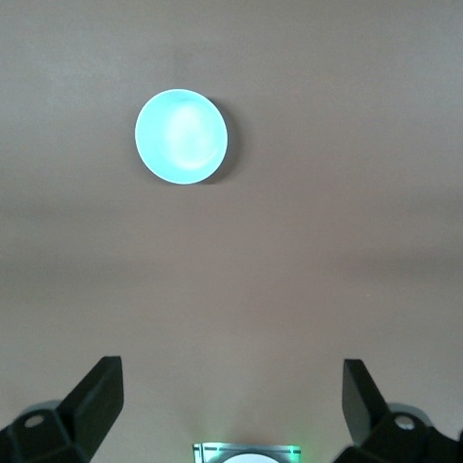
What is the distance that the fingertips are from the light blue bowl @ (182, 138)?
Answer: ~42.0 cm.
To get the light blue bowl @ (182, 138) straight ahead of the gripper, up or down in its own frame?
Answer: Up.
